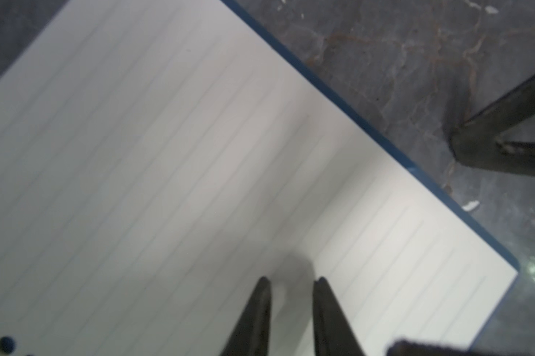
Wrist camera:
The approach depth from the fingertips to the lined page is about 2.0 centimeters.
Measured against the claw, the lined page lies left.
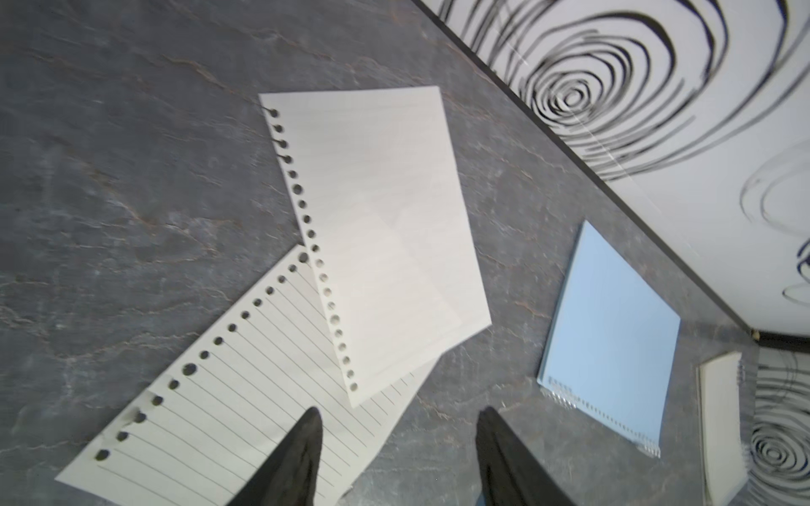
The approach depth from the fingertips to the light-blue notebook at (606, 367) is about 18.6 centimeters.
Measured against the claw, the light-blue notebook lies right.
